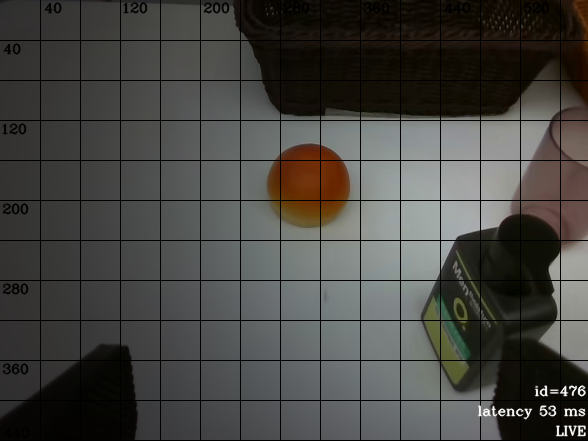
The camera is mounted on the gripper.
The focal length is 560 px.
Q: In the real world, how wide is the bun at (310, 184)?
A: 2.5 in
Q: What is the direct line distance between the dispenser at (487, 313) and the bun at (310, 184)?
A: 6.6 in
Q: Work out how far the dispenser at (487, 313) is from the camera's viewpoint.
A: 12.2 in
